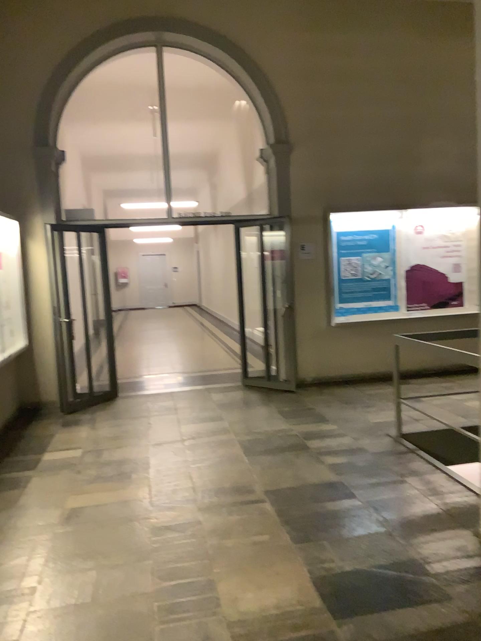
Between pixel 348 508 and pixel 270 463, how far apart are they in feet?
3.07

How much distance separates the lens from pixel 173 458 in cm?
439

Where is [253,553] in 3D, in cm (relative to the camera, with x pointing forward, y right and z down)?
(290, 7, 130)

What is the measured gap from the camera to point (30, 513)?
3518 mm

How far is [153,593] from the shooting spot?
8.51 ft

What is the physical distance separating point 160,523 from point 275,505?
0.74 m

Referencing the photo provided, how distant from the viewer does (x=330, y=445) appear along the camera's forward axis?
14.8 feet

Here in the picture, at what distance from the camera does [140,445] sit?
474 cm

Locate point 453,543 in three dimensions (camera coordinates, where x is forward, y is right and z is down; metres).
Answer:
(2.90, 1.16, 1.25)

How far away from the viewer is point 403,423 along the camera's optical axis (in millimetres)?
4867

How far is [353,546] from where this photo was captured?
293 centimetres

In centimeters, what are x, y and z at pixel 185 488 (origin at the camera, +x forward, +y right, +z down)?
(379, -38, 124)

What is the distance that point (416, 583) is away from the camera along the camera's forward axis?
256 centimetres

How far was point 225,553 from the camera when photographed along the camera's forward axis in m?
2.91
